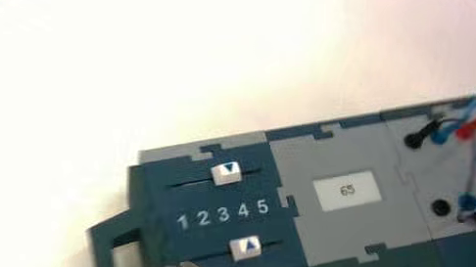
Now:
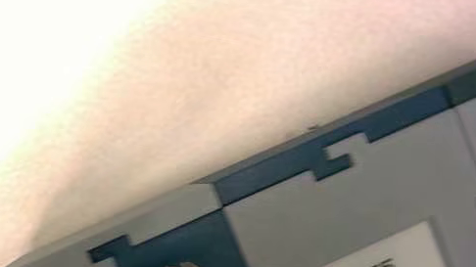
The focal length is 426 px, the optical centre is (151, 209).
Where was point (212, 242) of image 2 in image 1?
[261, 156]
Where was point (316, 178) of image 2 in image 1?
[315, 138]
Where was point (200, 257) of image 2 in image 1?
[254, 161]
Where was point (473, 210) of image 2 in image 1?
[395, 170]
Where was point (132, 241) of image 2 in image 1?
[222, 147]
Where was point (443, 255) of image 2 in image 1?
[379, 188]
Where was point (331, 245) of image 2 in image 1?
[321, 171]
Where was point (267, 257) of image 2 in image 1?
[288, 169]
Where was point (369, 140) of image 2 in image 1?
[341, 127]
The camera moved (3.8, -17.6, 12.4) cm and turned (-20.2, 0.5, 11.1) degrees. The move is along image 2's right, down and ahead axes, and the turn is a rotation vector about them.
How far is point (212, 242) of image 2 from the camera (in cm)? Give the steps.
In image 1: (261, 156)
Lens distortion: small
Corrected for the turn = (261, 156) rotated by (20.2, -0.5, -11.1) degrees = (241, -33)
Shift in y = -33 - 242 = -275 px
Pixels from centre = -33 - 209 = -242 px
Depth = (focal length * move down - pixels from centre * move ahead) / shift = (426 * (-17.6) - (-242) * 12.4) / (-275) = (-7497.6 - (-3000.8)) / (-275) = -4496.8 / (-275) = 16.4 cm
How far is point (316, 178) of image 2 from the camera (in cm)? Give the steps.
In image 1: (315, 138)
Lens distortion: small
Corrected for the turn = (315, 138) rotated by (20.2, -0.5, -11.1) degrees = (300, -69)
Shift in y = -69 - 178 = -247 px
Pixels from centre = -69 - 209 = -278 px
Depth = (focal length * move down - pixels from centre * move ahead) / shift = (426 * (-17.6) - (-278) * 12.4) / (-247) = (-7497.6 - (-3447.2)) / (-247) = -4050.4 / (-247) = 16.4 cm
